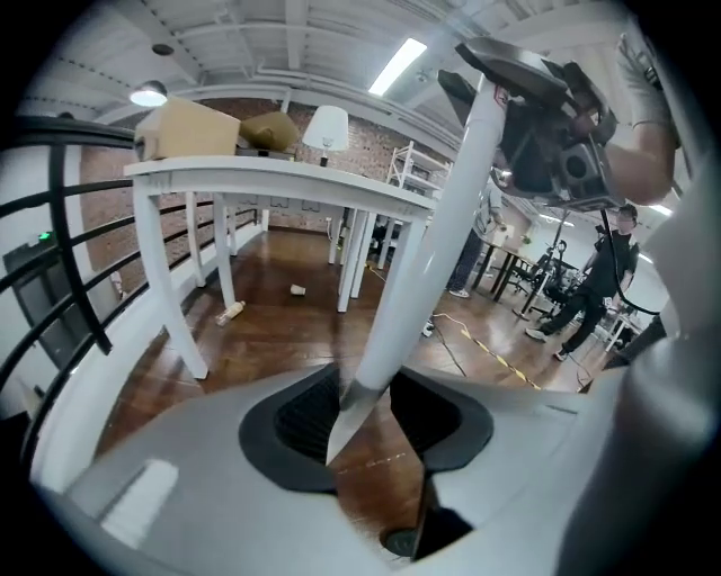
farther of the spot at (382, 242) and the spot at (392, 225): The spot at (382, 242)
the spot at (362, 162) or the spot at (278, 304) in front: The spot at (278, 304)
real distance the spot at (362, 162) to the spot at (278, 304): 3.06 meters
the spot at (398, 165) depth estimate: 3.01 meters
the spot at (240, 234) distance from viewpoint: 2.04 meters
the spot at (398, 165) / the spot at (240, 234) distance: 3.12 meters
